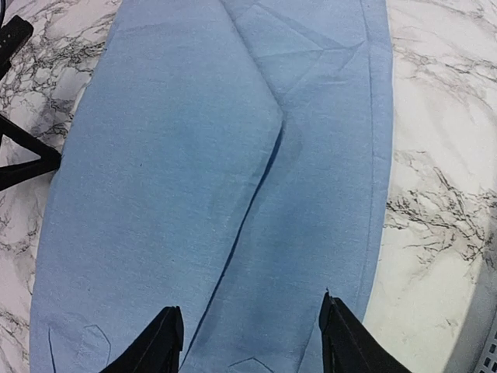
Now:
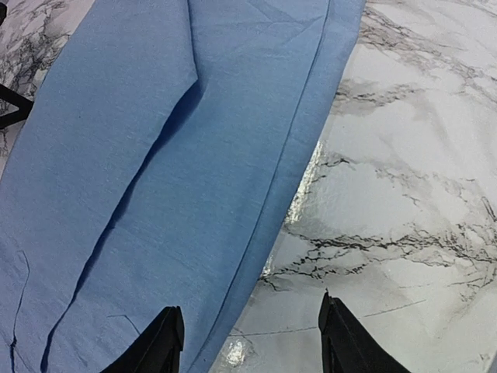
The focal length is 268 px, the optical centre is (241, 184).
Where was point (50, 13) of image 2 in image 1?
[50, 18]
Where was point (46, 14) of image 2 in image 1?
[46, 18]
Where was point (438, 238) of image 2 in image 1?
[391, 203]
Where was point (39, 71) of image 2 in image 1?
[40, 69]
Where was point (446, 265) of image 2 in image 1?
[401, 228]
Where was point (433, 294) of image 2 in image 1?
[391, 255]
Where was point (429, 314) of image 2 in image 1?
[388, 274]
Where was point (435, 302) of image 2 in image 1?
[393, 263]
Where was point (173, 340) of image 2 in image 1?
on the gripper
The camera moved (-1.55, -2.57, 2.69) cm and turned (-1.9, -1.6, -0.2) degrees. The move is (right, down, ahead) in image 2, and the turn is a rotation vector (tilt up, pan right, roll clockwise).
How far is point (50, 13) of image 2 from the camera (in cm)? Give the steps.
Match in image 1: (50, 18)
Lens distortion: too large to triangulate
Estimated depth ≈ 25.7 cm
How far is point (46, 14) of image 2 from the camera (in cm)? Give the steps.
Match in image 1: (46, 18)
Lens distortion: too large to triangulate
Estimated depth ≈ 26.0 cm
